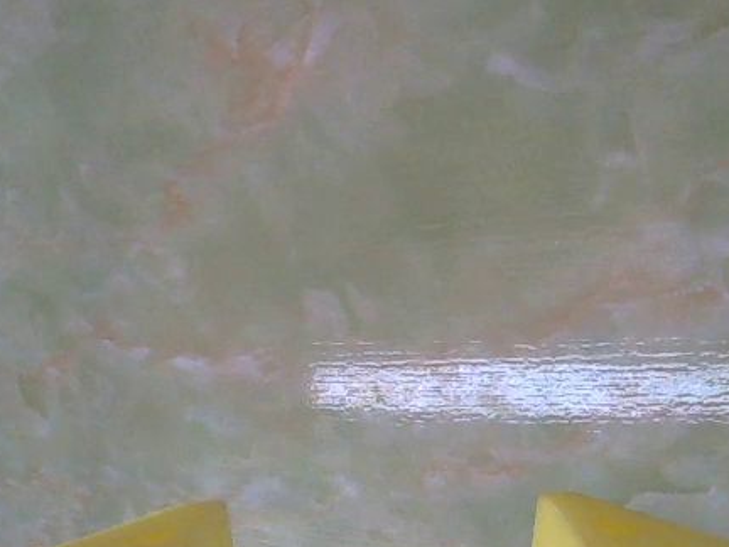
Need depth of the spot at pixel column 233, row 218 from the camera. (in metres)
0.198 m.
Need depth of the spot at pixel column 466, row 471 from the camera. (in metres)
0.205 m.
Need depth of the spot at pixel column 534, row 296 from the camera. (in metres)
0.175 m.
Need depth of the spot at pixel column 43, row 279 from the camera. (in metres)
0.237 m.
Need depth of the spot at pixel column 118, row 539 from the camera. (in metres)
0.078 m.
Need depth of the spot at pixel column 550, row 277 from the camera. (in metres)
0.171 m.
